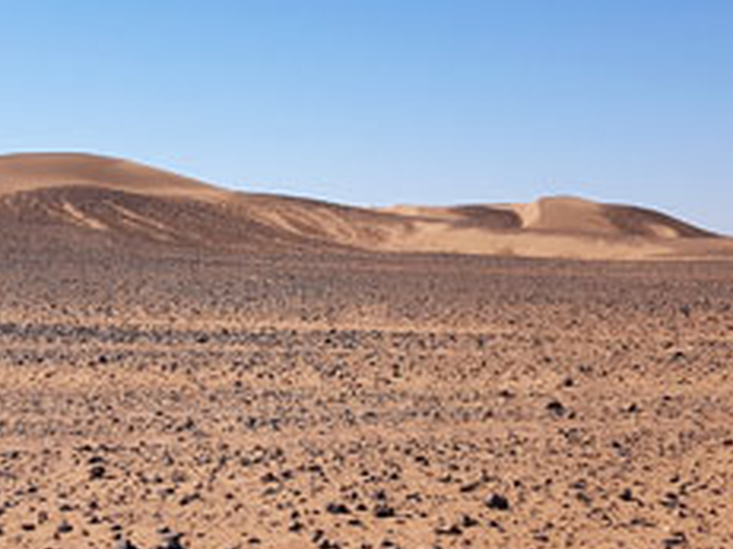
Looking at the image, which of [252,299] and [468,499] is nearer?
[468,499]

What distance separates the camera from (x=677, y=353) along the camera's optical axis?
17061 mm

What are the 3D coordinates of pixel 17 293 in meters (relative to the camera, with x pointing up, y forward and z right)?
(-0.36, 23.94, -6.61)

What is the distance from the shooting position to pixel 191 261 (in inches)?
1390

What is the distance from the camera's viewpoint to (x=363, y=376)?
14.4 meters

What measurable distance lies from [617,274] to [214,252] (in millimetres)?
14090

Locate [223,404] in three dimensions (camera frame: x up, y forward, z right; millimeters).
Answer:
(-1237, 12206, -1357)

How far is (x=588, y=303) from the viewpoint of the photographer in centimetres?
2504

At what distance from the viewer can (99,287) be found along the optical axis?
2558cm

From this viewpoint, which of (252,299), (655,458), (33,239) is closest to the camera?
(655,458)

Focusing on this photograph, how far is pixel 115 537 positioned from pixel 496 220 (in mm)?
65492

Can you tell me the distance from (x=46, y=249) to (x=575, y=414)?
2896 cm

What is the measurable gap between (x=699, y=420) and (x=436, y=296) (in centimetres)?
1416

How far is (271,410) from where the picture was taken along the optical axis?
11.8 m

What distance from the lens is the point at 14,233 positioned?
44.9 meters

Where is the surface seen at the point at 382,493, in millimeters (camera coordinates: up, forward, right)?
(-1436, 8547, 95)

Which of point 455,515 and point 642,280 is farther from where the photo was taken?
point 642,280

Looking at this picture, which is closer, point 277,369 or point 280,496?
point 280,496

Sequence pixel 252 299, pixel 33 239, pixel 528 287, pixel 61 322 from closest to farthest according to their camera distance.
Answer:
1. pixel 61 322
2. pixel 252 299
3. pixel 528 287
4. pixel 33 239

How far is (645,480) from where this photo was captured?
9.20m

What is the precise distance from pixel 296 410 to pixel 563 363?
5.01 meters

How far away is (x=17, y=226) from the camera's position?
47587 millimetres

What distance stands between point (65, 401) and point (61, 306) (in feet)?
32.2
